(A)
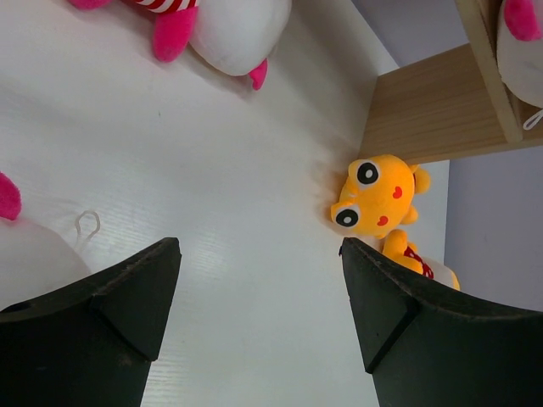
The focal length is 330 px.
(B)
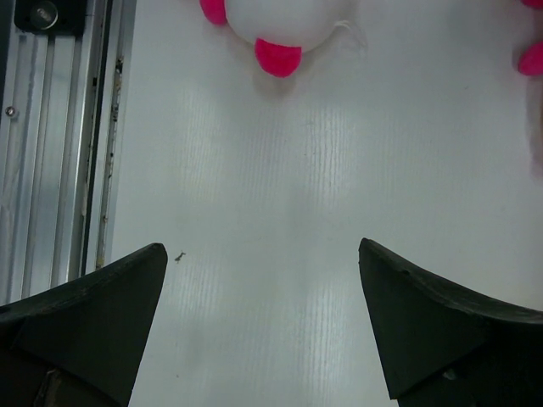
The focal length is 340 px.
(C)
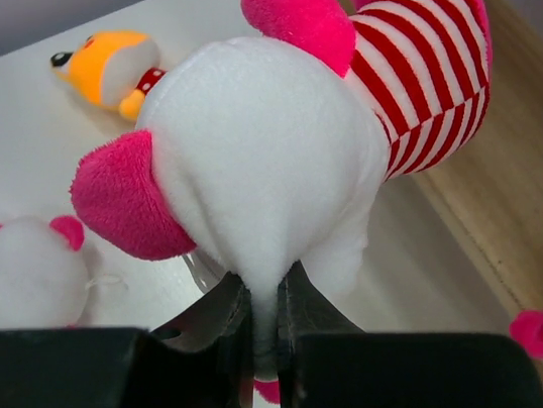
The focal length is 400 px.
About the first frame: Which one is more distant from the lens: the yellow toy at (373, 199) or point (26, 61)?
The yellow toy at (373, 199).
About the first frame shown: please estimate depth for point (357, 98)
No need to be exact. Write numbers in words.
Fifty-three centimetres.
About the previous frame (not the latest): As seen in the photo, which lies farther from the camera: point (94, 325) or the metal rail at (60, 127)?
The metal rail at (60, 127).
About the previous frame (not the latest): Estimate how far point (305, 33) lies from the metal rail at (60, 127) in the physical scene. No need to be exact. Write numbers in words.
Twenty-six centimetres.
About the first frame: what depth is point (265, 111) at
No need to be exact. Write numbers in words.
Thirty-nine centimetres.
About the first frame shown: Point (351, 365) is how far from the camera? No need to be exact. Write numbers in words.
Forty-seven centimetres.
